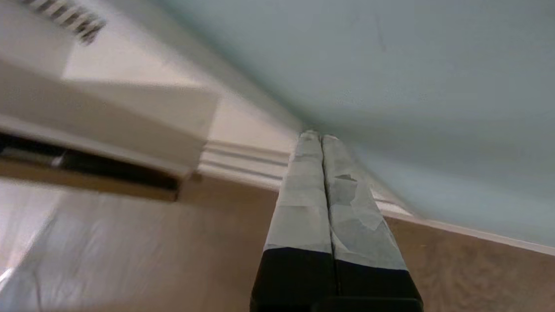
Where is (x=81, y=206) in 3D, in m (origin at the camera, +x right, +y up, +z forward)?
(-0.882, -0.226, 1.445)

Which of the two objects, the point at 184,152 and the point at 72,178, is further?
the point at 184,152

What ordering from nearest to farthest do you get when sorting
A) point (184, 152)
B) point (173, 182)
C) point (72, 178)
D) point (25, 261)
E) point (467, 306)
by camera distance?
point (467, 306)
point (72, 178)
point (184, 152)
point (173, 182)
point (25, 261)

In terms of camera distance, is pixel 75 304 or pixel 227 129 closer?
pixel 227 129

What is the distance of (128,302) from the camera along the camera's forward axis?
118.4cm

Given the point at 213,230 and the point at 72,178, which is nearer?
the point at 72,178

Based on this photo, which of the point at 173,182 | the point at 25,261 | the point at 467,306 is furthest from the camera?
the point at 25,261

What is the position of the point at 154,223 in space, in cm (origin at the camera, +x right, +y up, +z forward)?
(-46.3, -25.7, 120.7)

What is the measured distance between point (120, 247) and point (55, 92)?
78.0 centimetres

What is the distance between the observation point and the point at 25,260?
158.1cm

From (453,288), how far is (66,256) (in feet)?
5.027

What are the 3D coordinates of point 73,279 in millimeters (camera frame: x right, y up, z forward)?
(-876, -532, 1369)

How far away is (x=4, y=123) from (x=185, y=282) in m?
0.703

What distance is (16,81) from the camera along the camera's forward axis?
0.625 m

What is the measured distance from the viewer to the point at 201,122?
3.392ft

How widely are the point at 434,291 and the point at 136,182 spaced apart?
36.20 inches

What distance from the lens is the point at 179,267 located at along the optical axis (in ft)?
3.633

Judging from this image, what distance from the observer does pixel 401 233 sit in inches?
32.08

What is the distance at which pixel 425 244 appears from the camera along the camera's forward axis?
0.784 metres

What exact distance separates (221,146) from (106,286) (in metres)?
0.763

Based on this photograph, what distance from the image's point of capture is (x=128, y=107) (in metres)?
0.818

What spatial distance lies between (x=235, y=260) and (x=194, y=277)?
173mm

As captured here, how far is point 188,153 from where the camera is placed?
3.377ft
